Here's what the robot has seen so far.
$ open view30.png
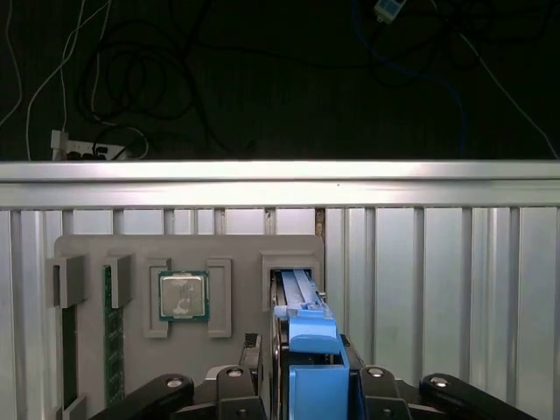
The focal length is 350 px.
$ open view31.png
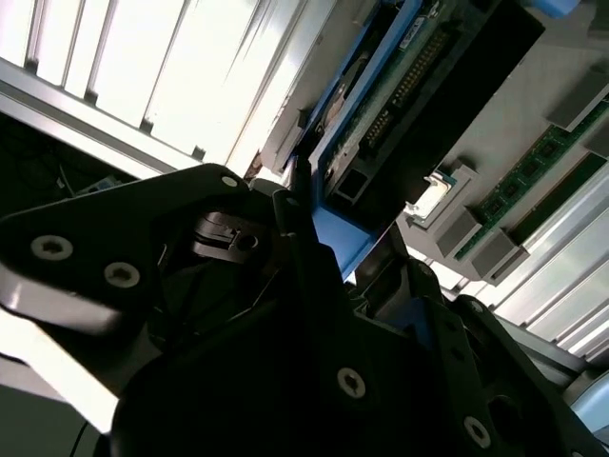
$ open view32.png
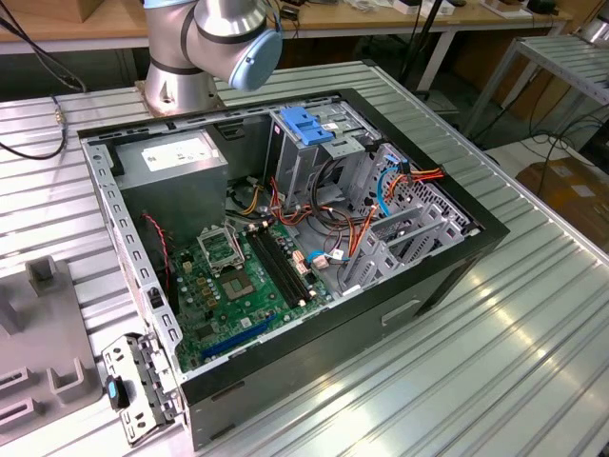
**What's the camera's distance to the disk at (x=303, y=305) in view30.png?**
0.159 metres.

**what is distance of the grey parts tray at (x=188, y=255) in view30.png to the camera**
0.263 metres.

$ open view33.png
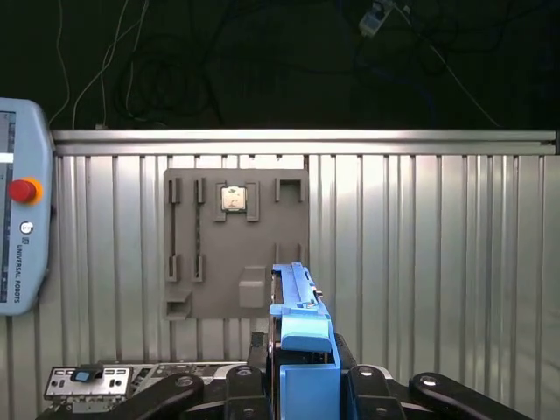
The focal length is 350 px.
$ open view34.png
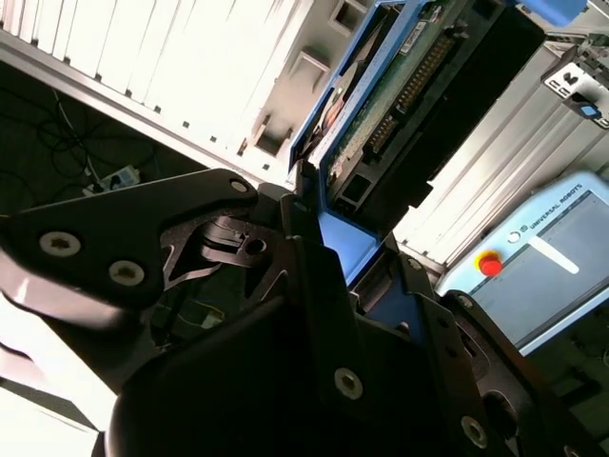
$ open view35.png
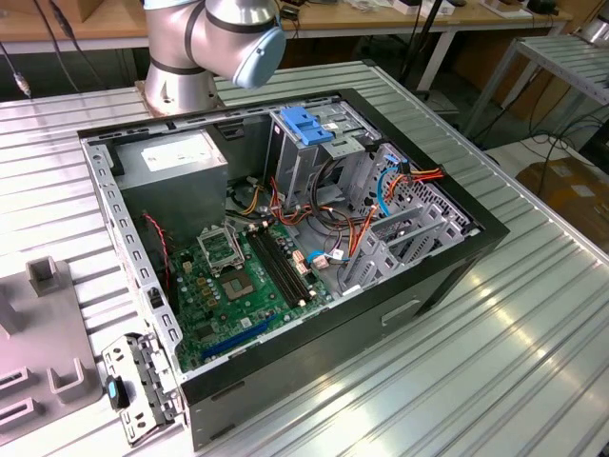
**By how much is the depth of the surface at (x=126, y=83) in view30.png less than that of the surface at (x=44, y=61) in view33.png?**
0.227 metres.

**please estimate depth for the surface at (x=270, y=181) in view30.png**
0.275 metres.

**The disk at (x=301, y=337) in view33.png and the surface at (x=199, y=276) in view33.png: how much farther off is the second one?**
0.359 metres.

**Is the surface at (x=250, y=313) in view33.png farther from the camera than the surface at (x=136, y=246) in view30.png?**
Yes.

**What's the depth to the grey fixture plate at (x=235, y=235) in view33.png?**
0.501 metres.

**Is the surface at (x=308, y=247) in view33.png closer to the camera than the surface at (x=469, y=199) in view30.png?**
No.

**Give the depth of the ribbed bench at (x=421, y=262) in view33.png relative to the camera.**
0.520 metres.

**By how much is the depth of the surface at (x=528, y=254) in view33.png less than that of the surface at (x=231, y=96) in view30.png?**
0.576 metres.

